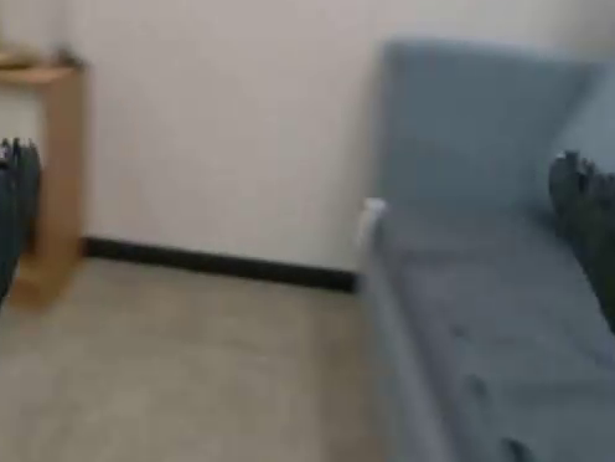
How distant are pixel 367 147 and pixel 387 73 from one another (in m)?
0.206

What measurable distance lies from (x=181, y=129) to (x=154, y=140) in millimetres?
84

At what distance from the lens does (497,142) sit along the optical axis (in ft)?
5.127

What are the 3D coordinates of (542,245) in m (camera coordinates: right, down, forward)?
(0.474, 0.018, 1.298)

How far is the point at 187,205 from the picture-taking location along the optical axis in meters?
1.740

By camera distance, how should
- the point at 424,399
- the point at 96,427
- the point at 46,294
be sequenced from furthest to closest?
the point at 46,294 → the point at 96,427 → the point at 424,399

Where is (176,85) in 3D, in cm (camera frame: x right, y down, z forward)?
(-37.5, -31.2, 167.4)

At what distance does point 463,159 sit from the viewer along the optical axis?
157.2 cm

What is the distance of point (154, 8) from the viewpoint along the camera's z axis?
162.9cm

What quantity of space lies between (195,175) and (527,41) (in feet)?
3.154

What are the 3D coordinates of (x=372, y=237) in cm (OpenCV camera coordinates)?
(14.1, 0.9, 138.4)

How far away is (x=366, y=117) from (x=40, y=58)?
90.5cm

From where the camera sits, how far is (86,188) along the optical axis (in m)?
1.707

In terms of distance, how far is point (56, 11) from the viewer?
1618 mm

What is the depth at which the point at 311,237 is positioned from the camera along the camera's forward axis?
5.840ft

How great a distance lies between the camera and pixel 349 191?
175.9 centimetres

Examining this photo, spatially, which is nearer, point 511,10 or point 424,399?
point 424,399

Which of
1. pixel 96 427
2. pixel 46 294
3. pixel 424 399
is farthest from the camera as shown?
pixel 46 294

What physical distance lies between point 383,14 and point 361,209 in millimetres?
416

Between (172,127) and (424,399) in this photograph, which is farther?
(172,127)

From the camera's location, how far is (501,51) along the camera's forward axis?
155.1 cm

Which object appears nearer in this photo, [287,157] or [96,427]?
[96,427]

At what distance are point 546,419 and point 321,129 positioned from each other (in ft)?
3.556
